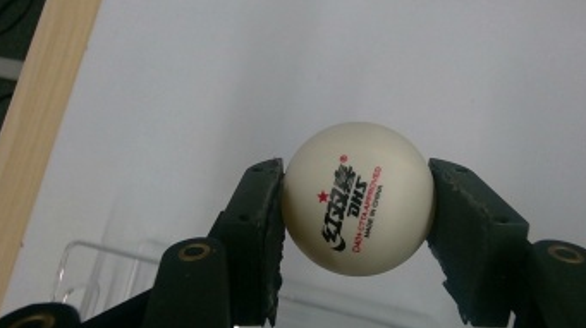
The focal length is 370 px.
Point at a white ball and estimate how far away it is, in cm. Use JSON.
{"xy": [356, 182], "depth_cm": 7.2}
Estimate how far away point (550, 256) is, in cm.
6.5
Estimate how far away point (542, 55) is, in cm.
29.0
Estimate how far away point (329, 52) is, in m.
0.329
